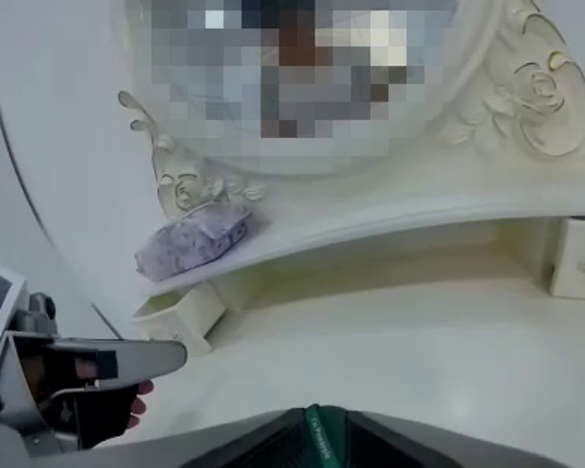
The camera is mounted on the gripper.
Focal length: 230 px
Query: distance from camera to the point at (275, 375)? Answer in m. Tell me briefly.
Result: The depth is 0.183 metres.
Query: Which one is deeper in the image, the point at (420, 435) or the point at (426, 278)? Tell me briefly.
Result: The point at (426, 278) is further.
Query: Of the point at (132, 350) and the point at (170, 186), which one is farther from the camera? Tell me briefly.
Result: The point at (170, 186), by depth.
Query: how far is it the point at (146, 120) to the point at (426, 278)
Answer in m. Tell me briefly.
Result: ~0.482 metres
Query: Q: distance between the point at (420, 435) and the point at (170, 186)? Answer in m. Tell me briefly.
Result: Best guess: 0.458 metres.
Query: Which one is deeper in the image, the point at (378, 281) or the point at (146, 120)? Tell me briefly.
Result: It's the point at (146, 120).
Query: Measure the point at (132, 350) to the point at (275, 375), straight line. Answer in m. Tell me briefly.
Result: Just about 0.122 metres.
